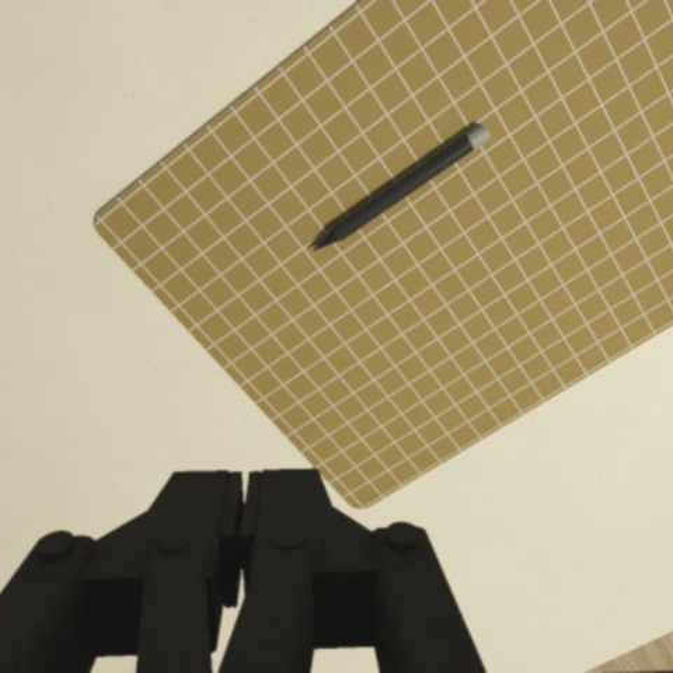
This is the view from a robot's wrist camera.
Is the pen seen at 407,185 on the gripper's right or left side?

right

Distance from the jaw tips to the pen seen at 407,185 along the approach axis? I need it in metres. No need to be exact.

0.26 m

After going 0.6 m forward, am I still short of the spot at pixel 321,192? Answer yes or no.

no

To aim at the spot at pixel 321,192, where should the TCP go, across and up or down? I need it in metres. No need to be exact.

right by 0.02 m / up by 0.01 m

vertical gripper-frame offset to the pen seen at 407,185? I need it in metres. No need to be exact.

up by 0.01 m

